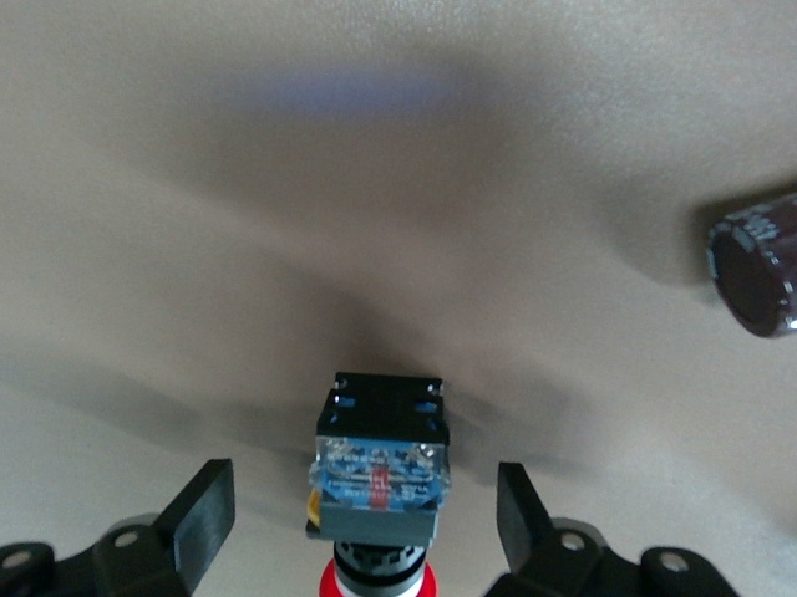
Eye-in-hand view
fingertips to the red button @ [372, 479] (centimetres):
4.0
